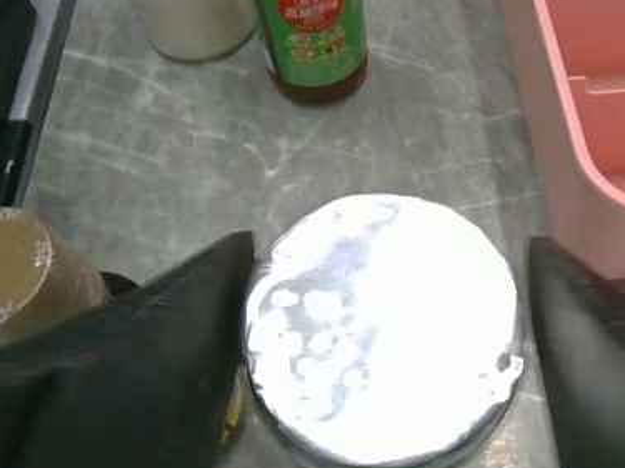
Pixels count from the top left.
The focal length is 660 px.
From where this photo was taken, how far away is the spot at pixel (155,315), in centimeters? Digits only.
10.2
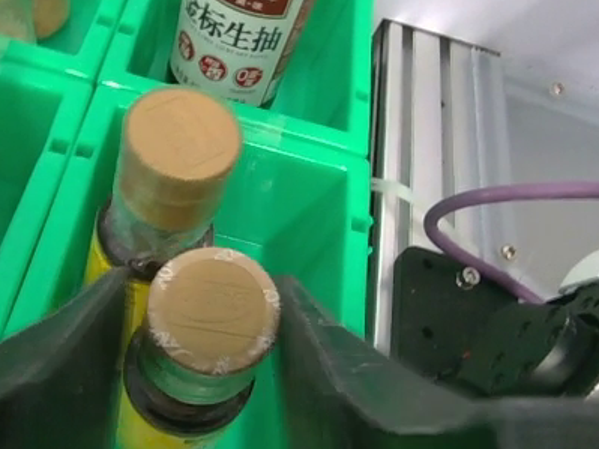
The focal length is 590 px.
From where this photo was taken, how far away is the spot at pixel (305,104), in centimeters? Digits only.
35.1
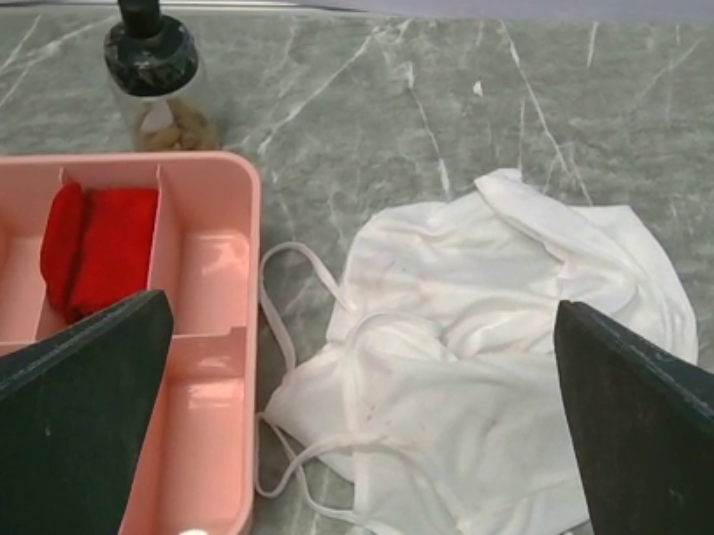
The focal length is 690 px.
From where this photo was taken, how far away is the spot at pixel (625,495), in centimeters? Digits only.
10.5
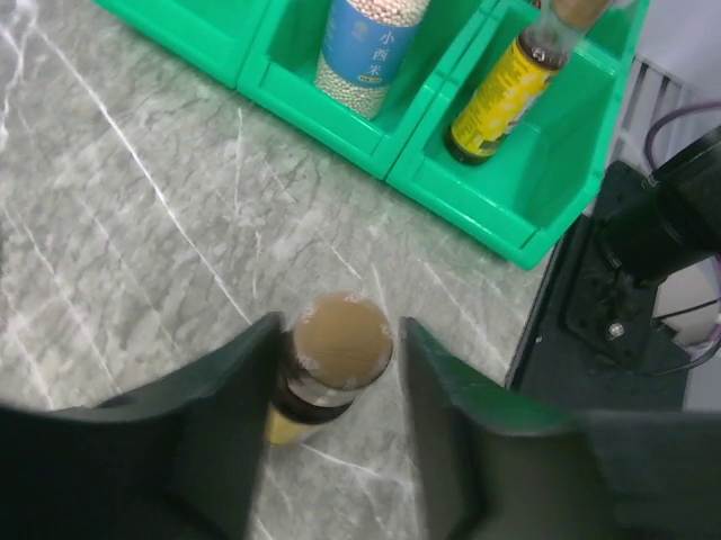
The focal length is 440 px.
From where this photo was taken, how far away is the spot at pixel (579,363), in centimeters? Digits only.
31.4
